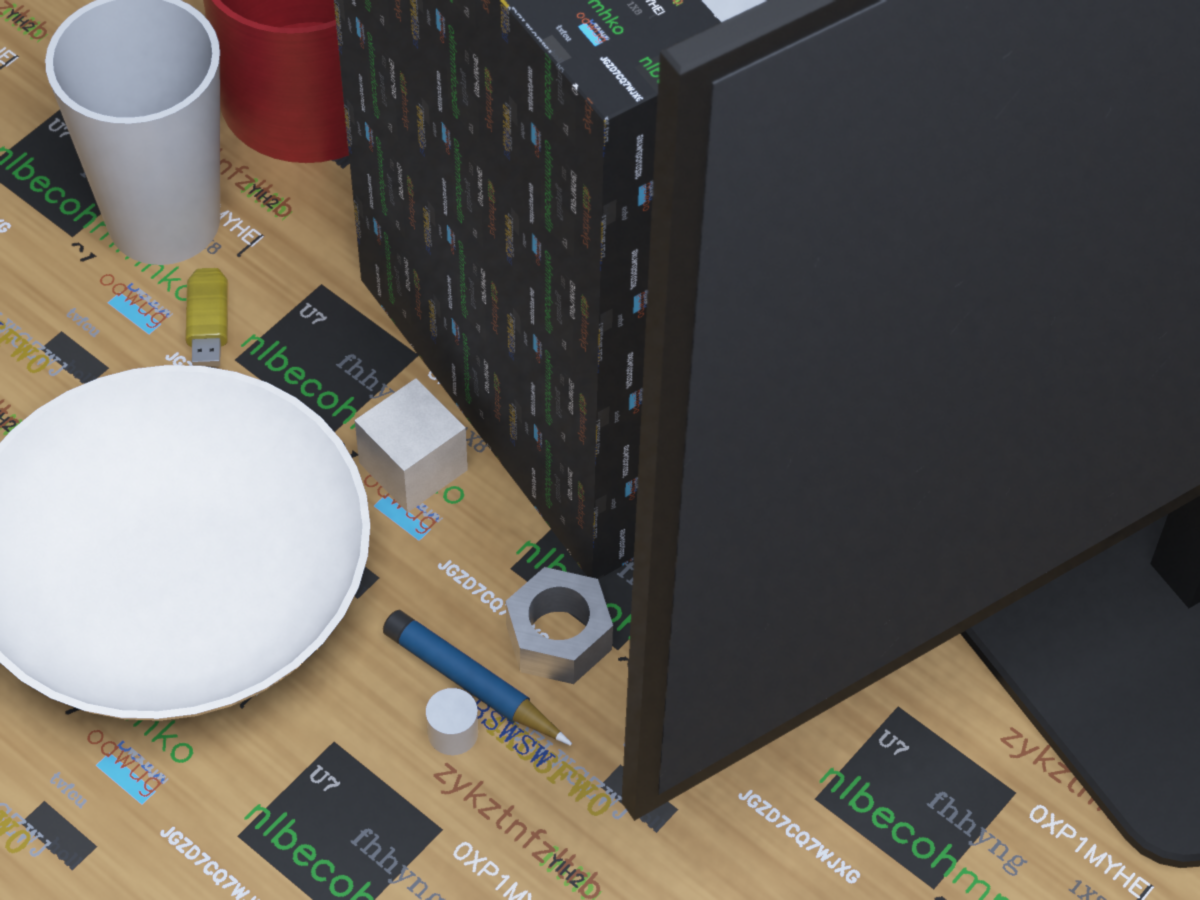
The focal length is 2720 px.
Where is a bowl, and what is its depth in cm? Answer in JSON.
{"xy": [173, 541], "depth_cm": 112.3}
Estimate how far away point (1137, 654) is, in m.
1.094
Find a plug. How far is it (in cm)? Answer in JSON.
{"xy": [207, 316], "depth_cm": 117.8}
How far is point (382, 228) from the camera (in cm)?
113.7
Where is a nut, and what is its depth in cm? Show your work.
Location: (559, 598)
Edge pixels: (541, 570), (577, 680)
Apparent size = sqrt((577 - 541)^2 + (680 - 570)^2) = 116 px
Real size: about 4.7 cm
Distance from the camera = focal length * real size / apparent size = 2720 * 4.7 / 116 = 110.2 cm
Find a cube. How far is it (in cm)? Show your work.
Location: (411, 445)
Edge pixels: (381, 402), (442, 487)
Apparent size = sqrt((442 - 381)^2 + (487 - 402)^2) = 105 px
Real size: about 4.4 cm
Distance from the camera = focal length * real size / apparent size = 2720 * 4.4 / 105 = 114.0 cm
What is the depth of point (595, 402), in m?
1.009
